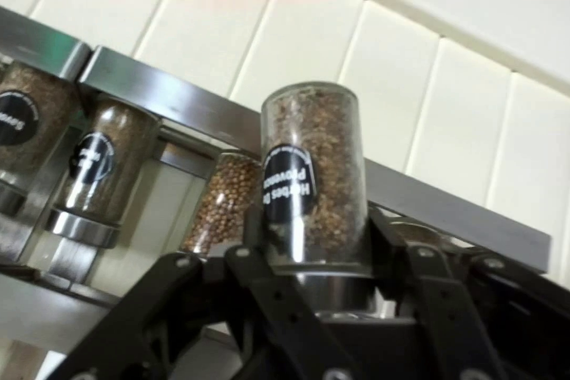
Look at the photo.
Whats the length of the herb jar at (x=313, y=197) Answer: 7.0 cm.
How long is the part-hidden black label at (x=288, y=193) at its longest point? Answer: 3.0 cm.
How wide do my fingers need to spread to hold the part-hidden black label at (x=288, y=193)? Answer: 2.1 cm.
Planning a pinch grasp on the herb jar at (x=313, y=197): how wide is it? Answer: 3.9 cm.
